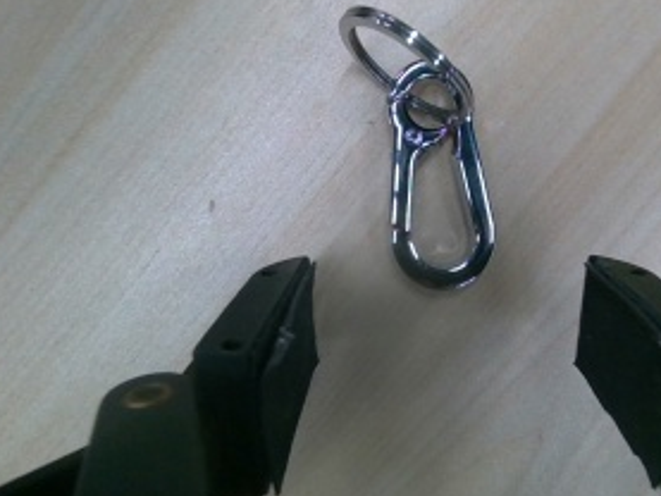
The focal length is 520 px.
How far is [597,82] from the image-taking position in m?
0.11

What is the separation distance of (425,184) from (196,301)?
0.06m

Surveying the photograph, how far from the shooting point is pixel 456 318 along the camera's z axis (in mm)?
118

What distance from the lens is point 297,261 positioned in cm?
9.3

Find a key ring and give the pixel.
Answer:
[442, 203]

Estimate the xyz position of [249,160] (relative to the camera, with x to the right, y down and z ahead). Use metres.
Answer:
(-0.017, -0.019, 0.117)

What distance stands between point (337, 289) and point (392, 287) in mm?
13

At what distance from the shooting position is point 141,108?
117 mm

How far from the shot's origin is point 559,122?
11.5cm

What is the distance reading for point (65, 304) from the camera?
0.395 feet

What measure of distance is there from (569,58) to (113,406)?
0.371 ft

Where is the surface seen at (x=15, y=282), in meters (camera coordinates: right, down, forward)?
(-0.067, 0.008, 0.120)

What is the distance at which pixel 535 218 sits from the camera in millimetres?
116

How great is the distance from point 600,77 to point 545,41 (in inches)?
0.61

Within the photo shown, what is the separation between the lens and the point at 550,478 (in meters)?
0.12
